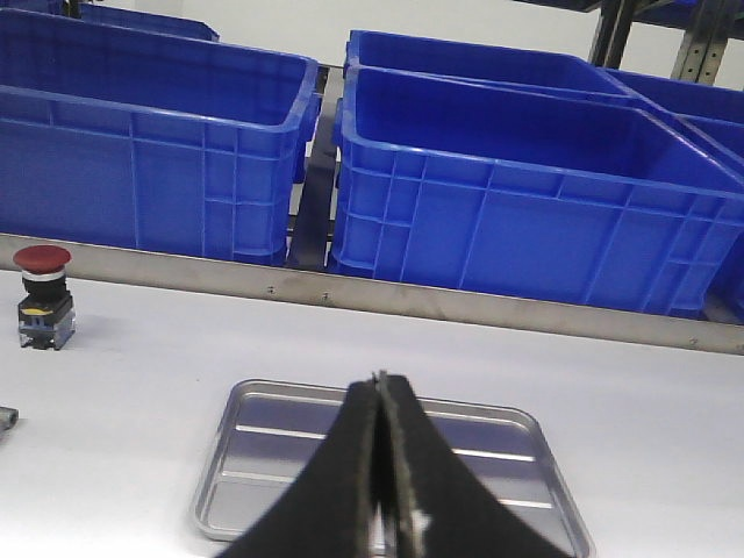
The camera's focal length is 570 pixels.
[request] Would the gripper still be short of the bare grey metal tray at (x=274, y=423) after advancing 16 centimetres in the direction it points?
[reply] Yes
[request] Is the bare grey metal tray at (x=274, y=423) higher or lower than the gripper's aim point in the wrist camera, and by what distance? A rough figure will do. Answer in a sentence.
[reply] In the gripper frame, the vertical correction needed to align with the bare grey metal tray at (x=274, y=423) is 18 centimetres down.
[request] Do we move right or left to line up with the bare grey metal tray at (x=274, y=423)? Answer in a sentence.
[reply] With respect to the fingers, the bare grey metal tray at (x=274, y=423) is located on the left.
